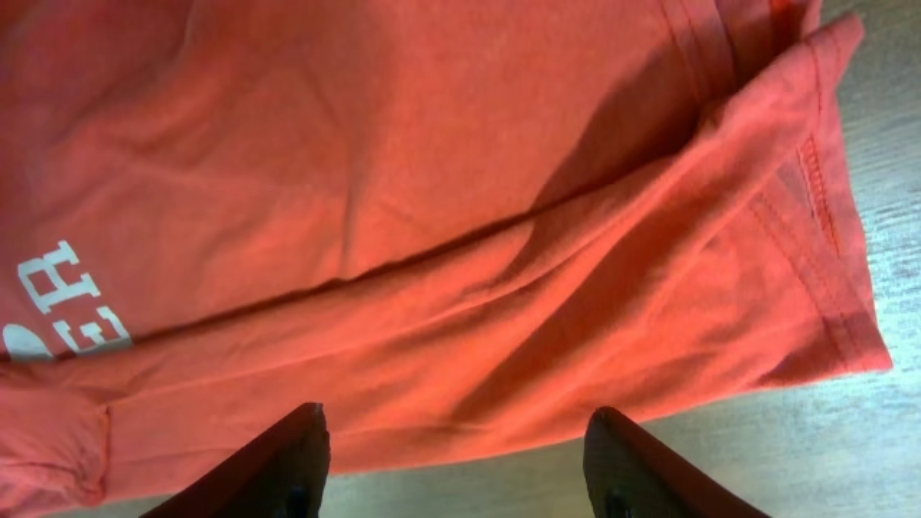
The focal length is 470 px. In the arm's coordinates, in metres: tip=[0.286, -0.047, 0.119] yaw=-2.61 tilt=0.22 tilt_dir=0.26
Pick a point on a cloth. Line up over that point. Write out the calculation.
Cloth: pixel (462, 217)
Where the gripper would land: (516, 235)
Gap right in the image ≈ -0.026 m
Gap up in the image ≈ 0.006 m
Image right, in the arm's axes = (cos(yaw), sin(yaw)) = (cos(-2.61), sin(-2.61)) = (-0.862, -0.507)
Image up, in the arm's axes = (-sin(yaw), cos(yaw)) = (0.507, -0.862)
Move = gap right × image right + gap up × image up = -0.026 × (-0.862, -0.507) + 0.006 × (0.507, -0.862) = (0.025, 0.008) m
Goal = tip + move = (0.286, -0.047) + (0.025, 0.008) = (0.311, -0.039) m
Distance to move = √(0.025² + 0.008²) = 0.026 m
Lined up already (within 0.02 m)? 0.026 ≥ 0.02, so no
